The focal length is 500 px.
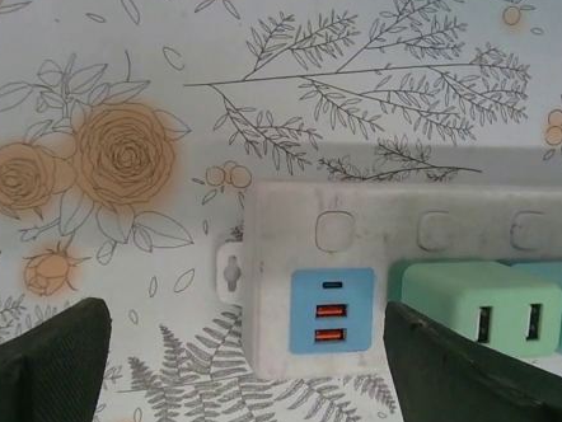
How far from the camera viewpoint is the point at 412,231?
20.1 cm

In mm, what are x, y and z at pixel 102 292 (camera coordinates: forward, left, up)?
(202, 75, -34)

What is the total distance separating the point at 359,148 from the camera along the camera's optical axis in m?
0.22

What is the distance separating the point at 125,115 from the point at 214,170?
0.04 metres

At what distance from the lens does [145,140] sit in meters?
0.20

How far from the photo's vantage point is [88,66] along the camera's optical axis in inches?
7.63

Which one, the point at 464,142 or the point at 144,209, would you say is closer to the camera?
the point at 144,209

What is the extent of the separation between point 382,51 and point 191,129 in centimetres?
8.9

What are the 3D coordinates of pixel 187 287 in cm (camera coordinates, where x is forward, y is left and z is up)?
(21.0, 4.0, -3.3)

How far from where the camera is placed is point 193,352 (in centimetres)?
21.3

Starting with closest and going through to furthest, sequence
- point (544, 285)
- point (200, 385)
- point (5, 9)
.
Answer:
point (544, 285) < point (5, 9) < point (200, 385)

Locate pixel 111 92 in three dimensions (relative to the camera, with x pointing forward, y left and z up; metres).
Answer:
(0.197, 0.068, 0.047)

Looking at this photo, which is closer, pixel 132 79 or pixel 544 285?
pixel 544 285

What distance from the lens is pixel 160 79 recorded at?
20.1 centimetres

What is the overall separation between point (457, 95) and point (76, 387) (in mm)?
198

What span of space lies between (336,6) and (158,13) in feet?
0.24

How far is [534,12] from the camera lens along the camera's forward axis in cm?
23.9

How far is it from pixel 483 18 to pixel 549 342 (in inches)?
5.69

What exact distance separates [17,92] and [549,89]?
23.3 cm

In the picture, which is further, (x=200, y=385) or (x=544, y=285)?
(x=200, y=385)

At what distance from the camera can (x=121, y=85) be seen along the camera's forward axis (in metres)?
0.20

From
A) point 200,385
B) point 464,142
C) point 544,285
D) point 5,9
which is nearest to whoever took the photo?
point 544,285

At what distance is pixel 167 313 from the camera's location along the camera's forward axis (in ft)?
0.69
